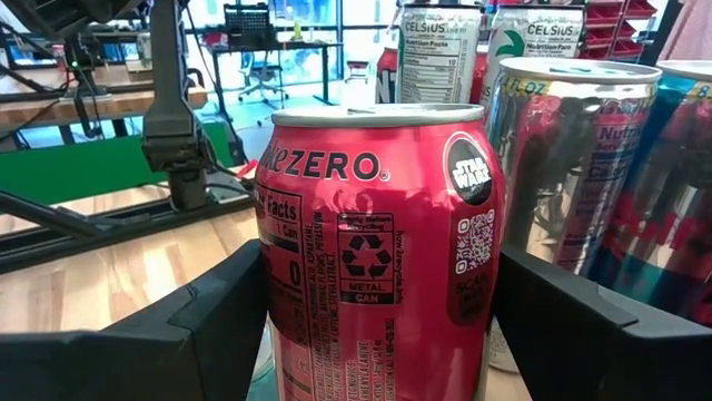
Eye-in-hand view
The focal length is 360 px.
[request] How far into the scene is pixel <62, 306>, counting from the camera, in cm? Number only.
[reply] 40.4
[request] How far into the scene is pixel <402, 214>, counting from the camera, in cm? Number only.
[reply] 6.9
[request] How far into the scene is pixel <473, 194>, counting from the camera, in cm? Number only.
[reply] 7.4
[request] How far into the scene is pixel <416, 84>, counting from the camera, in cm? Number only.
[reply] 25.8
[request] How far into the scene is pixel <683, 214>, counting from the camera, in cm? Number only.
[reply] 13.0
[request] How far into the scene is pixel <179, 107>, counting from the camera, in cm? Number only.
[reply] 50.7
